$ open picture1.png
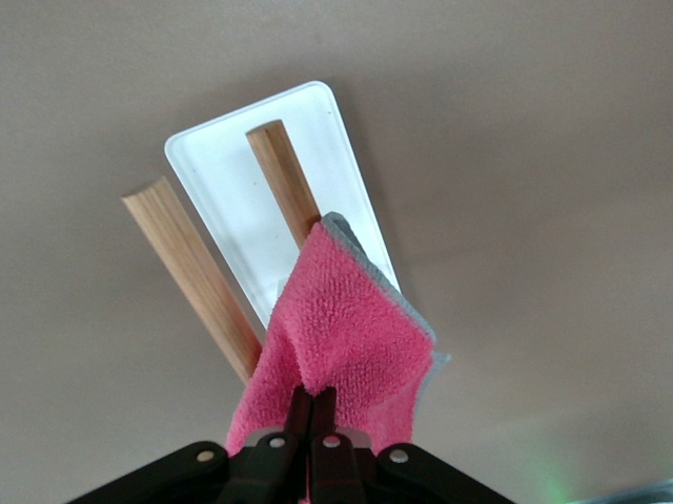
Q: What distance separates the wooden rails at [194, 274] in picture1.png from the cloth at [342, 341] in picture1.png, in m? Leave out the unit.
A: 0.060
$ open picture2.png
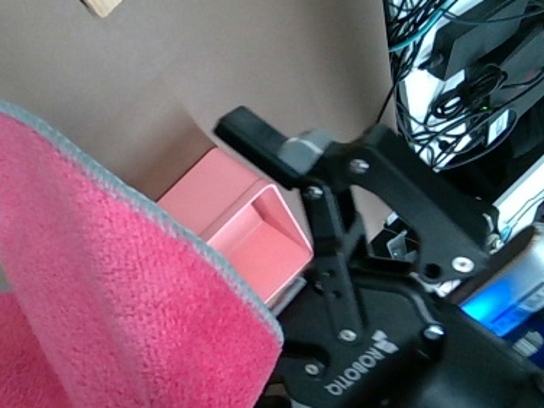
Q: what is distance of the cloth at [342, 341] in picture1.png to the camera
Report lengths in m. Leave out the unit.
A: 0.157
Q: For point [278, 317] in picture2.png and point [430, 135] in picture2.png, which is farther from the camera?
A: point [430, 135] in picture2.png
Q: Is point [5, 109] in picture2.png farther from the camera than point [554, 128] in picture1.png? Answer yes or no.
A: no
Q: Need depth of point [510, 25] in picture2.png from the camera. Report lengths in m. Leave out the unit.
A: 1.033
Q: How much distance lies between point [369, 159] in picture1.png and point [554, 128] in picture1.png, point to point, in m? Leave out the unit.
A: 0.121
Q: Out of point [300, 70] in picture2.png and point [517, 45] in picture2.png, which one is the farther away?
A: point [517, 45] in picture2.png
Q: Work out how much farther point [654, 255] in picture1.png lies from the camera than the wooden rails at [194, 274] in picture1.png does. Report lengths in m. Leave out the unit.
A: 0.180
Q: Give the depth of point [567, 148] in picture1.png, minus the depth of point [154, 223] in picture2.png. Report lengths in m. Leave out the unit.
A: 0.105
